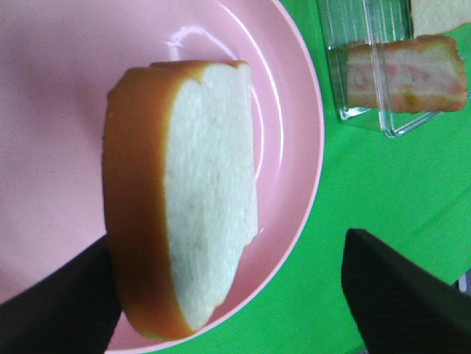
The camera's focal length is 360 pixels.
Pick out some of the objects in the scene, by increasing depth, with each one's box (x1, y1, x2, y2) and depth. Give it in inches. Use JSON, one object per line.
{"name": "pink plate", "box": [0, 0, 324, 334], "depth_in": 6.7}
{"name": "bacon slice", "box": [347, 35, 467, 113], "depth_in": 8.1}
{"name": "clear plastic container", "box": [318, 0, 471, 137], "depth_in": 8.9}

